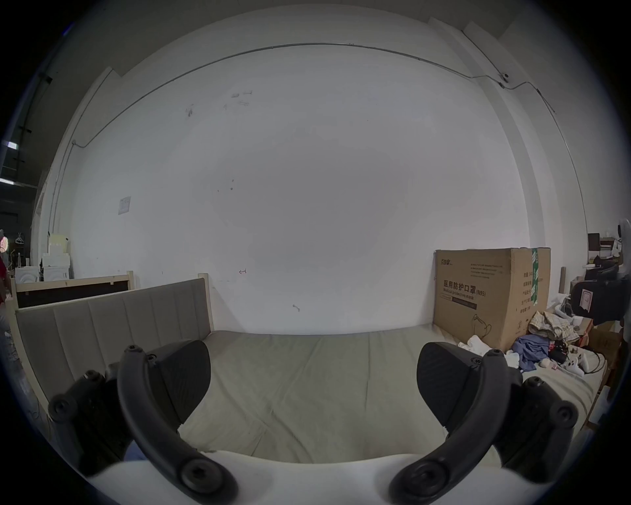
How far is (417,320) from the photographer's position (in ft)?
3.595

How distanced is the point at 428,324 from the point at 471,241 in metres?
0.698

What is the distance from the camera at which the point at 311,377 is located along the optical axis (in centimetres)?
63.3

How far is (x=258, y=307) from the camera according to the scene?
111.8 cm

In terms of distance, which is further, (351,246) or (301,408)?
(351,246)

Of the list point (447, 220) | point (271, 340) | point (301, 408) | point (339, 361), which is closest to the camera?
point (301, 408)

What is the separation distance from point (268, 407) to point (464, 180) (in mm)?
1798

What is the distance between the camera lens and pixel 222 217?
1.126 metres

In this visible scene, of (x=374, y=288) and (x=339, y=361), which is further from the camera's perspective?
(x=374, y=288)

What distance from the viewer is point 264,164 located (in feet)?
3.688

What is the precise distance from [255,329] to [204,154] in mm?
1325

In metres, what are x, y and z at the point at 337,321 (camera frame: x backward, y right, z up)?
(-1.106, 0.133, -0.421)

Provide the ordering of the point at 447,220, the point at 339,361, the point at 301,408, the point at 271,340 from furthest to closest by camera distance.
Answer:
the point at 447,220 > the point at 271,340 > the point at 339,361 > the point at 301,408

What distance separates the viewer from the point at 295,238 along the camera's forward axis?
111.9cm

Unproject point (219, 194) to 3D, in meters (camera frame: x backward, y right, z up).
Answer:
(-1.127, -0.652, 0.399)

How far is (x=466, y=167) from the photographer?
1076 mm

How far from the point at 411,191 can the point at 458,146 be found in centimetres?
72.5

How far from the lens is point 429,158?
3.578 feet

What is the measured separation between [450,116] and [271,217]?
5.832 feet

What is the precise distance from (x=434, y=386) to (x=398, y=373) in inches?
28.99

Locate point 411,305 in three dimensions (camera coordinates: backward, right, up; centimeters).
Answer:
(-109.9, 62.9, -34.1)

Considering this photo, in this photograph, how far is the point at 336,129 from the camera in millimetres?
1115
